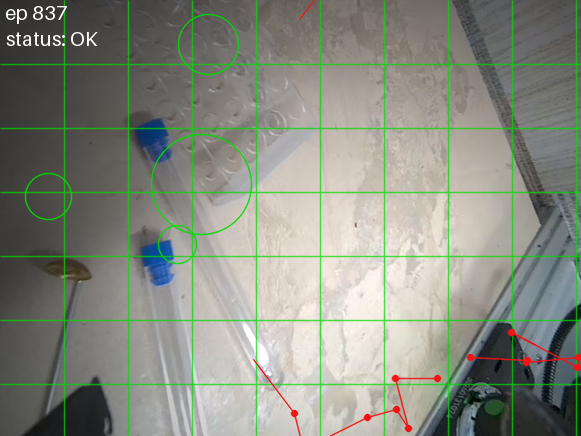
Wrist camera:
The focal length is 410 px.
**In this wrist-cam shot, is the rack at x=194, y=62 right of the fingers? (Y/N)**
N

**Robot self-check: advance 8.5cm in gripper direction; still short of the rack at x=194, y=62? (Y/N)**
Y

